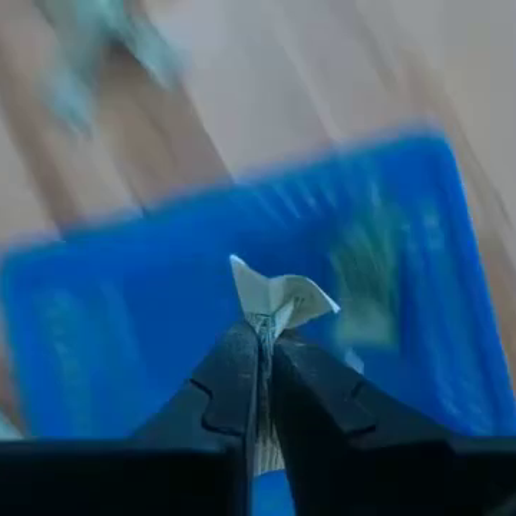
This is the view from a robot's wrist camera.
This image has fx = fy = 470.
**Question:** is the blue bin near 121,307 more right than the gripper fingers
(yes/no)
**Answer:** no

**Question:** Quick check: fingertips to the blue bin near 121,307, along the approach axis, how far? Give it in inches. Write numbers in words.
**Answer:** three inches

